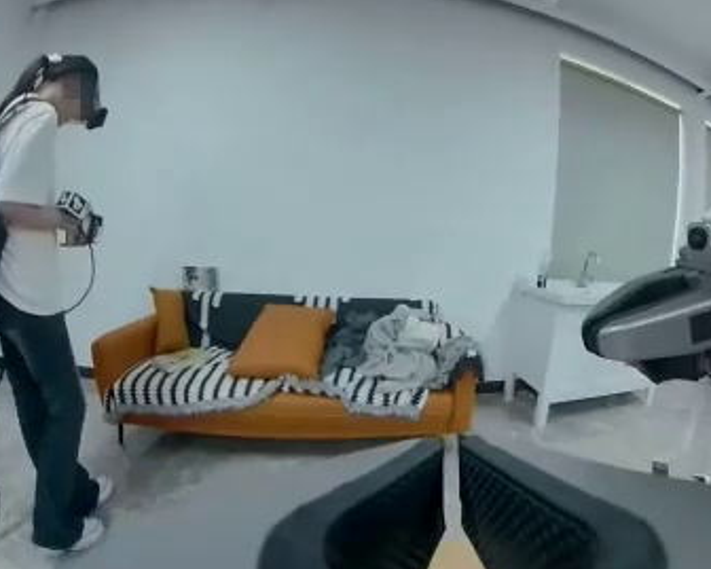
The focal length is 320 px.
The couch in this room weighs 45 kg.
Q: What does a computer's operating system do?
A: It manages the computer's hardware and lets other programs run on it.
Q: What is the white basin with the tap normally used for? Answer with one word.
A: Washing
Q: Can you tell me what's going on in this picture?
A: A person wearing headgear stands in a pale-walled room beside a couch covered with throws and cushions, with a white washbasin cabinet to the right and parts of a robot in the foreground.
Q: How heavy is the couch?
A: 45 kg
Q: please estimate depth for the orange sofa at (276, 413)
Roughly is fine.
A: 1.3 m
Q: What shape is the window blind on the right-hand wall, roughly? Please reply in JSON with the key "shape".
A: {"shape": "rectangular"}
